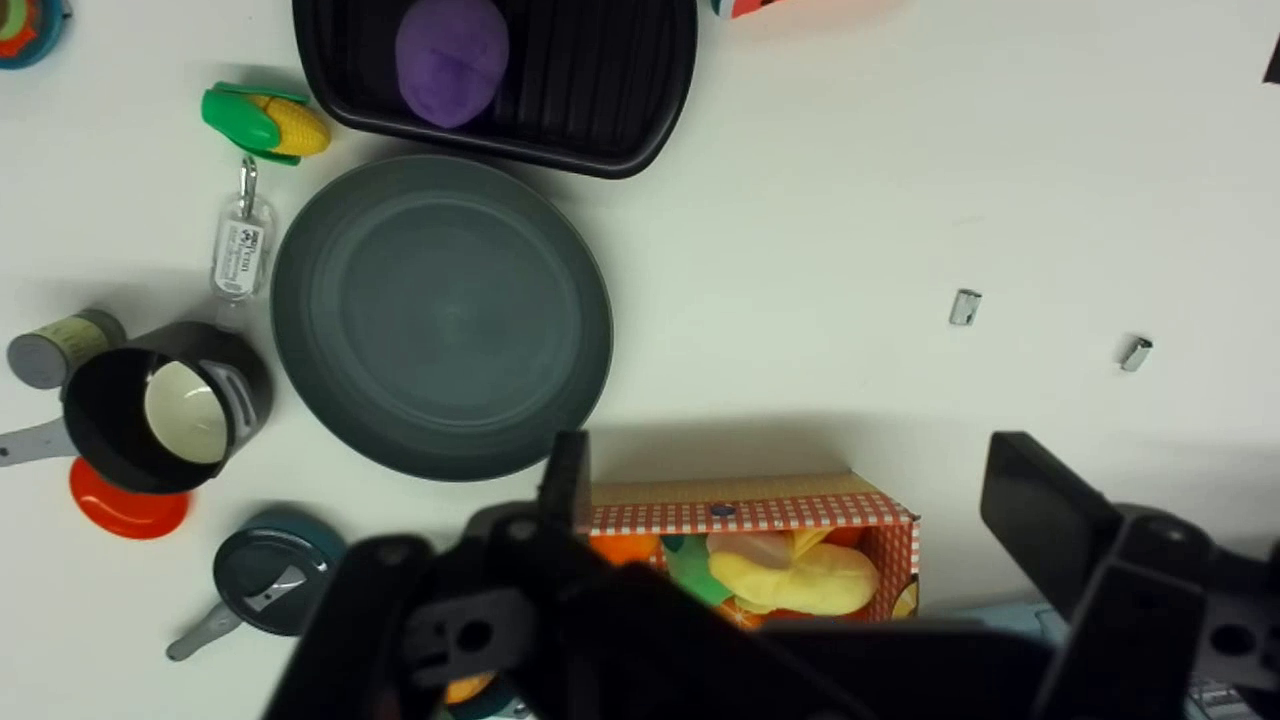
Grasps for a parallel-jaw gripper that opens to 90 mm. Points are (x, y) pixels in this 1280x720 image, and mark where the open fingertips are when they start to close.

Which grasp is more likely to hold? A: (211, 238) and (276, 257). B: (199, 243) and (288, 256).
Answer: A

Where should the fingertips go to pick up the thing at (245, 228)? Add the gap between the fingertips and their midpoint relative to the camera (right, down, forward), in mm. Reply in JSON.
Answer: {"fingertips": [[211, 255], [275, 267]], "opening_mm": 47, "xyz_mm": [-293, -75, 542]}

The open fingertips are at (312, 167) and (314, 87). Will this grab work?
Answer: Yes

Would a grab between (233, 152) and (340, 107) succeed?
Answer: Yes

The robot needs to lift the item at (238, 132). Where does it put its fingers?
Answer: [[262, 166], [290, 78]]

